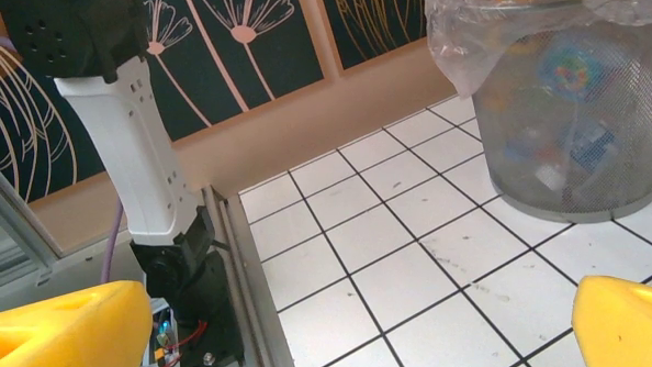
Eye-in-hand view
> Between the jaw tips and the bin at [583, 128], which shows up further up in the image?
the bin at [583, 128]
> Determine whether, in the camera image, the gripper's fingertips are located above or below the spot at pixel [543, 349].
above
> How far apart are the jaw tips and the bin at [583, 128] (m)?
0.43 m
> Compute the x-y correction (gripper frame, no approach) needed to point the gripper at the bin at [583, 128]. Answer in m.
0.24 m to the right, 0.11 m down
